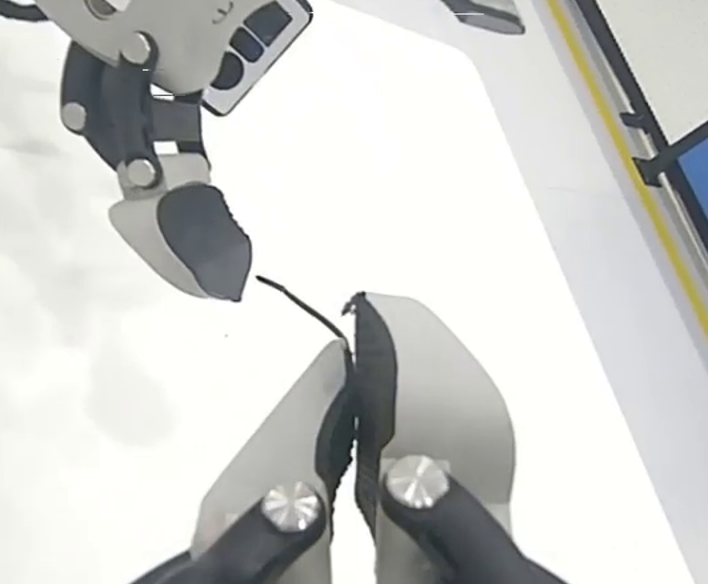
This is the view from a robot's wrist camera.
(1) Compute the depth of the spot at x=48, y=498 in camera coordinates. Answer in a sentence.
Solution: The depth is 273 mm.
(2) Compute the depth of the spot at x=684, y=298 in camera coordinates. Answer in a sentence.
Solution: The depth is 2153 mm.
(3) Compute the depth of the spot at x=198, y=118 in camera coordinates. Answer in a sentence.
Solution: The depth is 196 mm.
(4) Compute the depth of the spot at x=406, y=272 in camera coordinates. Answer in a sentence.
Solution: The depth is 486 mm.
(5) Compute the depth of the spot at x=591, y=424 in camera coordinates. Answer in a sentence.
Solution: The depth is 530 mm.
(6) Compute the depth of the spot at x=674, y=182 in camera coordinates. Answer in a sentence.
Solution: The depth is 2427 mm.
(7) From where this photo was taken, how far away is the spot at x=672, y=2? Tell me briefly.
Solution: Depth: 2410 mm.
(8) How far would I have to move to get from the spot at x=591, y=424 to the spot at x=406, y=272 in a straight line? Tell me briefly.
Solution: approx 223 mm
